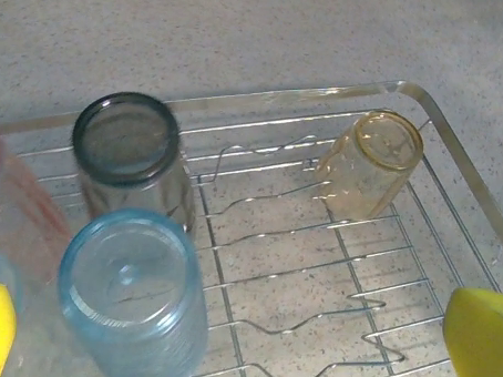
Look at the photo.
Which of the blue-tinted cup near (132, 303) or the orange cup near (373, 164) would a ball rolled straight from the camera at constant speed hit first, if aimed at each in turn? The blue-tinted cup.
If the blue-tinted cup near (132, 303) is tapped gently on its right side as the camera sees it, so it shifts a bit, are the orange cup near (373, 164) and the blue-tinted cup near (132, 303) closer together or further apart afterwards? Further apart.
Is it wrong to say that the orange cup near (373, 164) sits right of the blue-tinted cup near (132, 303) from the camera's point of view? No.
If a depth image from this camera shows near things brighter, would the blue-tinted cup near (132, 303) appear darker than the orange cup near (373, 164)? No.
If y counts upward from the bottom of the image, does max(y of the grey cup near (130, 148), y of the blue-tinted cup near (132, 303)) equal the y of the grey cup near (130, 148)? Yes.
